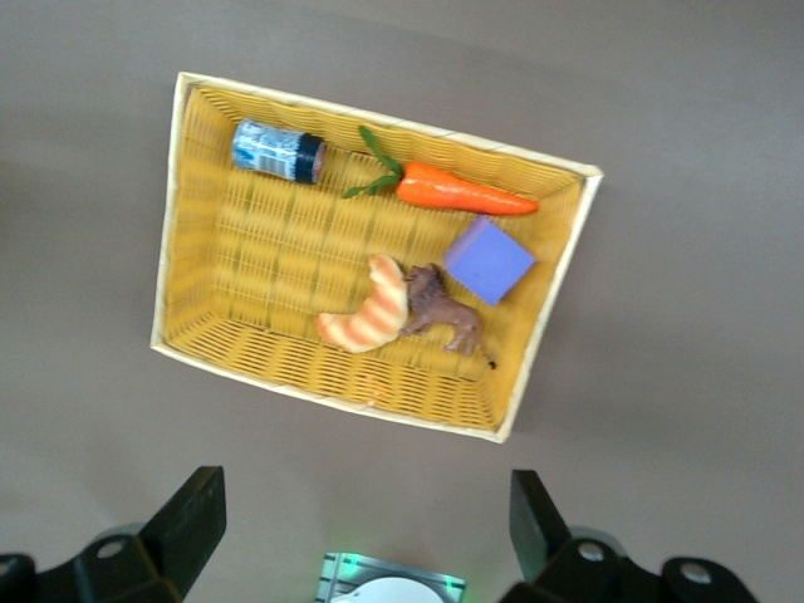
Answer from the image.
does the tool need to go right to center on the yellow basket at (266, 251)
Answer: No.
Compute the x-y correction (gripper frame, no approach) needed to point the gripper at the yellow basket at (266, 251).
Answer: Left by 13.7cm, up by 7.3cm.
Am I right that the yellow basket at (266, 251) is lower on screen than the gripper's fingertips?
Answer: No.
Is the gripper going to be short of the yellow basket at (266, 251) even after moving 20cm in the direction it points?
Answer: Yes.
